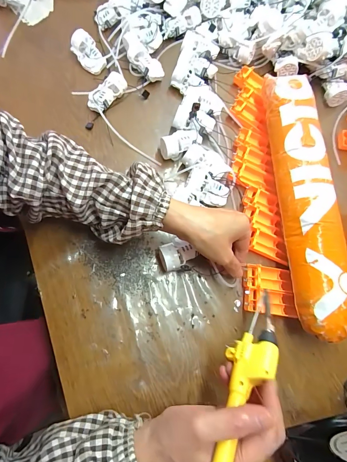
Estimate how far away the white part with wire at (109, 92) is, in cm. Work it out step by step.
Edge pixels: (90, 109), (123, 77)
Actual span ≈ 8.0 cm
Span in pixels = √((123 − 90)² + (109 − 77)²) = 46 px
Focal length ≈ 260 px
Depth = focal length × actual span ÷ span in pixels = 260 × 8.0 ÷ 46 = 45.2 cm
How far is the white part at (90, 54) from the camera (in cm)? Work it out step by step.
Edge pixels: (73, 32), (101, 72)
Actual span ≈ 8.7 cm
Span in pixels = √((101 − 73)² + (72 − 32)²) = 49 px
Depth = focal length × actual span ÷ span in pixels = 260 × 8.7 ÷ 49 = 46.2 cm
